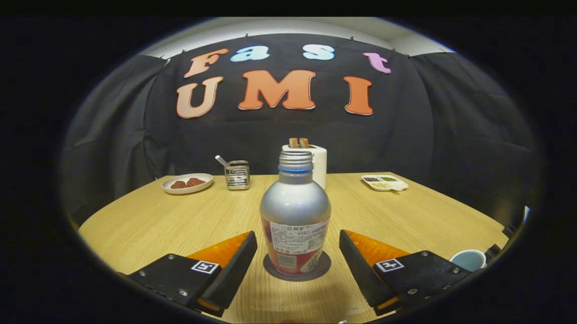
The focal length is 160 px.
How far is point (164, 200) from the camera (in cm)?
40.6
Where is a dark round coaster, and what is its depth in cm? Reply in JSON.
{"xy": [319, 272], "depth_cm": 19.3}
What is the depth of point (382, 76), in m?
0.656
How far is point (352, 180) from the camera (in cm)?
65.4
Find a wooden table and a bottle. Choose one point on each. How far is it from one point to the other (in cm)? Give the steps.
Wooden table: at (168, 221), depth ≈ 29.4 cm
Bottle: at (295, 213), depth ≈ 14.0 cm
Offset across the image ≈ 30.6 cm
Depth offset = 29.4 - 14.0 = 15.4 cm
Straight-line distance = sqrt(offset across the image^2 + depth offset^2) = sqrt(30.6^2 + 15.4^2) = 34.3 cm
